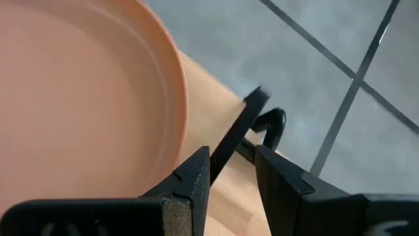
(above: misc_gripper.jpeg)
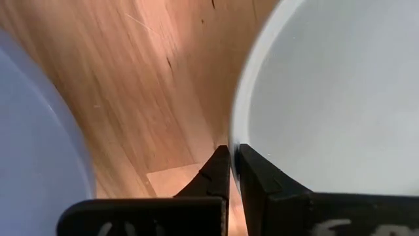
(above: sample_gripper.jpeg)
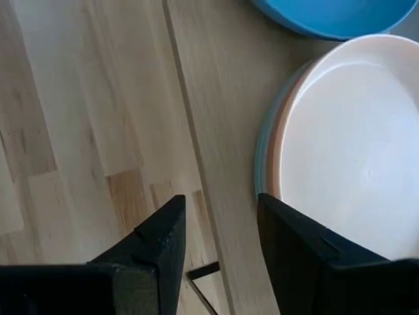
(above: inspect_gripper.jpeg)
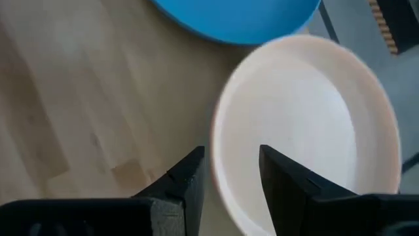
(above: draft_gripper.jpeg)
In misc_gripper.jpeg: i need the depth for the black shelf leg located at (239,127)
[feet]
0.5 feet
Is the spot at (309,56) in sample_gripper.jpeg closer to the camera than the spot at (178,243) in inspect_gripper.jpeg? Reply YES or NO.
NO
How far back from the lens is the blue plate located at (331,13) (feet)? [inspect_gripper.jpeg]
0.7 feet
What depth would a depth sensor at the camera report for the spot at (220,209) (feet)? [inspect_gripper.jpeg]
0.6 feet
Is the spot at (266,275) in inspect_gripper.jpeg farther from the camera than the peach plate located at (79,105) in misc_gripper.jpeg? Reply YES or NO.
YES
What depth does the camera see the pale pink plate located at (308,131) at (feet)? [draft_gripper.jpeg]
0.6 feet
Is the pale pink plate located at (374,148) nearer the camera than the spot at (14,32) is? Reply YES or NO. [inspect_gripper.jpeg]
YES
